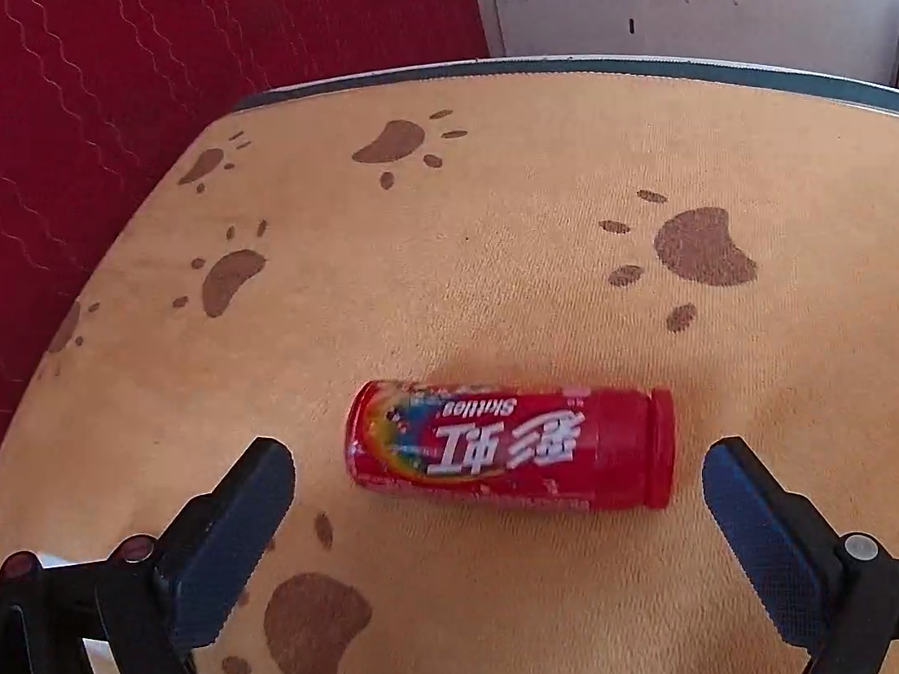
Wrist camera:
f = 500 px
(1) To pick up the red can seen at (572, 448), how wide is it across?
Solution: Approximately 0.031 m.
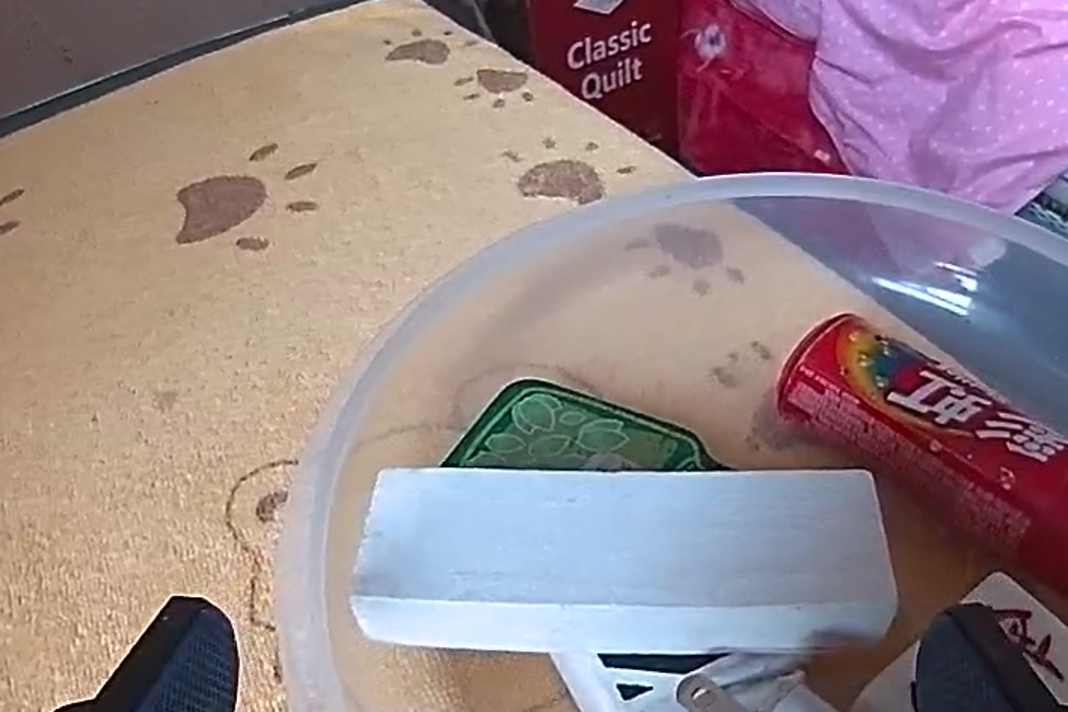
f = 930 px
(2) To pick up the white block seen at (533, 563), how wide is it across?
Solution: Approximately 0.031 m.
